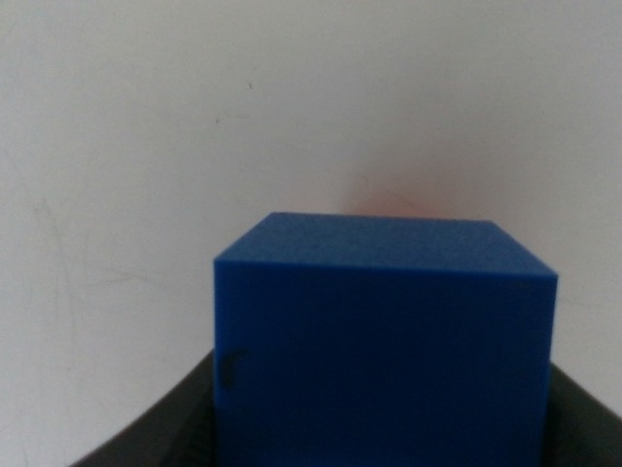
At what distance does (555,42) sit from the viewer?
22.3cm

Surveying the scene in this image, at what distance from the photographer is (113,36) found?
0.233 metres

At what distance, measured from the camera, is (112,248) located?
0.235m

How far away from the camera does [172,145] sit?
0.764ft

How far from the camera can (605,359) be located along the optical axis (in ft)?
0.737

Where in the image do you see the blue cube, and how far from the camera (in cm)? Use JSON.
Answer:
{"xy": [381, 340], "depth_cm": 9.6}

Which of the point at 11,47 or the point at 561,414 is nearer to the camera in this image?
the point at 561,414

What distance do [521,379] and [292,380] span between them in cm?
3.8

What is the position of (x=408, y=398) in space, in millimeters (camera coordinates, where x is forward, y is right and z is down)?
(97, 16, 27)

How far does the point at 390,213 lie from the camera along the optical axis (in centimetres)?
22.8

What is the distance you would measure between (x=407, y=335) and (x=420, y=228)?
0.060 meters

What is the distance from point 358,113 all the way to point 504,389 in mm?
152

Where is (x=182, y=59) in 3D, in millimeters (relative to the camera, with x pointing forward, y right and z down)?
(232, -50, -68)

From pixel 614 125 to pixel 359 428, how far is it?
0.596 feet

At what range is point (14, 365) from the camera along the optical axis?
0.238 meters

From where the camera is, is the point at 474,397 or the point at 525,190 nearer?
the point at 474,397

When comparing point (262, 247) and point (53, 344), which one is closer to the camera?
point (262, 247)

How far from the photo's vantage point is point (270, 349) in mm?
96
